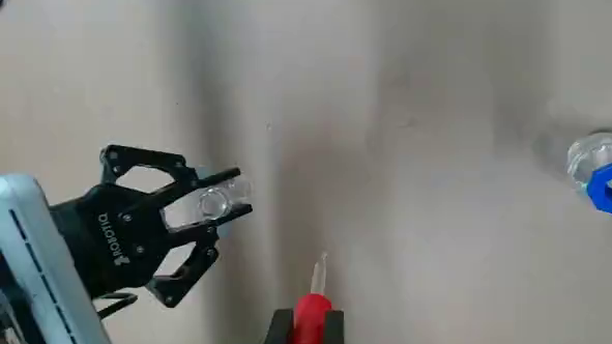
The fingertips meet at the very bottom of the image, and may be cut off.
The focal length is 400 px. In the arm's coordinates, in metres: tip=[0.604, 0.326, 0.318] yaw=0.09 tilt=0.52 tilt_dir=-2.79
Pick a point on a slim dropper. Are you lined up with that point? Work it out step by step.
Slim dropper: at (308, 338)
Going straight down, the gripper lands at: (469, 176)
Gap right in the picture ≈ 0.006 m, ignoring height (the point only appears left of the landing spot because of the viewpoint)
Gap up in the picture ≈ 0.006 m, ignoring height (the point only appears below the landing spot because of the viewpoint)
Picture right, in the arm's axes = (cos(yaw), sin(yaw)) = (cos(0.09), sin(0.09)) = (0.996, 0.090)
Picture up, in the arm's axes = (-sin(yaw), cos(yaw)) = (-0.090, 0.996)
Move = gap right * picture right + gap up * picture up = 0.006 * (0.996, 0.090) + 0.006 * (-0.090, 0.996) = (0.005, 0.007) m
Target = tip + move = (0.604, 0.326) + (0.005, 0.007) = (0.609, 0.333) m
Distance to move = sqrt(0.005^2 + 0.007^2) = 0.009 m
Lined up (within 0.02 m)? 0.009 < 0.02, so yes
